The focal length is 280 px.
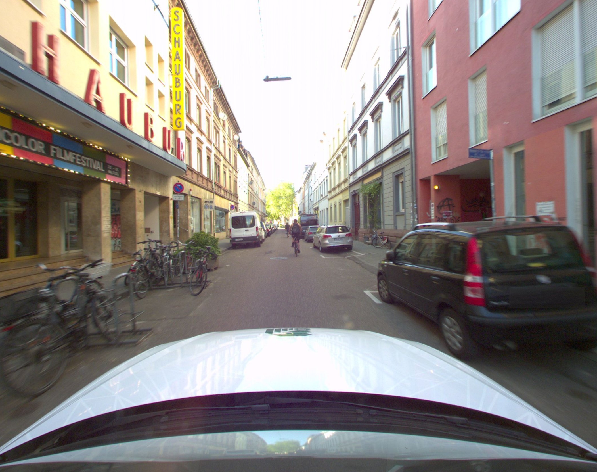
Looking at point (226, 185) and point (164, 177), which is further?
point (226, 185)

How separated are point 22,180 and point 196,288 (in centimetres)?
678

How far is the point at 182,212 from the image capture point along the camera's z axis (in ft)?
57.1

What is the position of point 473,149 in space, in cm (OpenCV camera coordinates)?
(444, -218, 718)

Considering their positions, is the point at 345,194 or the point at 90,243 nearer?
the point at 90,243

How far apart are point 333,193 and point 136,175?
2355 cm

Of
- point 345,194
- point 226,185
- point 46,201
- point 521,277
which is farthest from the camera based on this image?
point 226,185

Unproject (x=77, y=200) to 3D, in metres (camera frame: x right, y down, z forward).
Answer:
(-8.67, -1.34, 10.25)

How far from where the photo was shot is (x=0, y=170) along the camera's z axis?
23.0ft

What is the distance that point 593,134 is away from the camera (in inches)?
209

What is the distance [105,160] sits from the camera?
884cm

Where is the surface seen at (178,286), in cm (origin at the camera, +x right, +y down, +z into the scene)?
(-319, 132, 716)

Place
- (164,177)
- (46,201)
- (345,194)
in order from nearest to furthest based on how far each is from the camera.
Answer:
(46,201) < (164,177) < (345,194)

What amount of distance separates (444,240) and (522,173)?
5.17 m

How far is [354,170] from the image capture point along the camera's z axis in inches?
849

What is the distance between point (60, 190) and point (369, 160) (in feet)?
52.9

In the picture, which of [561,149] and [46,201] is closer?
[561,149]

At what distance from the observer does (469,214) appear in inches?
470

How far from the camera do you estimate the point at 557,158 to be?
5998 millimetres

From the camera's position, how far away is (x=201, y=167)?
20596mm

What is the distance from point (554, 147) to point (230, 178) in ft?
98.9

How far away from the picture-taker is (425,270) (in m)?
3.85

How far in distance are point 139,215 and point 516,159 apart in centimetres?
1290
